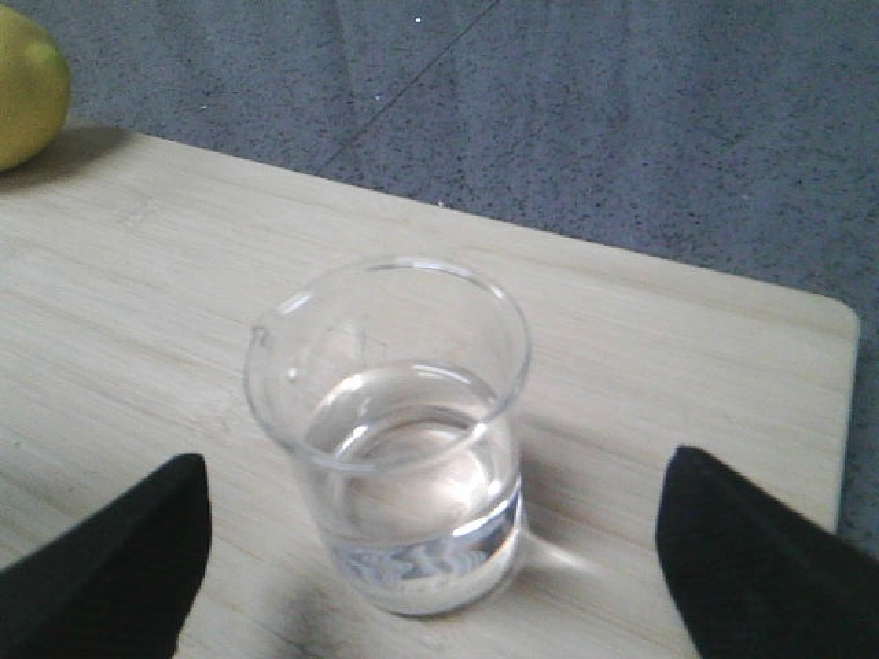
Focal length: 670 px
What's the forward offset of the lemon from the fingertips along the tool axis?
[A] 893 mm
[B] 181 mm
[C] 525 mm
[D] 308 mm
B
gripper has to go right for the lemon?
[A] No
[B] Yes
A
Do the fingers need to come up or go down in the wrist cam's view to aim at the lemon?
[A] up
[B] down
A
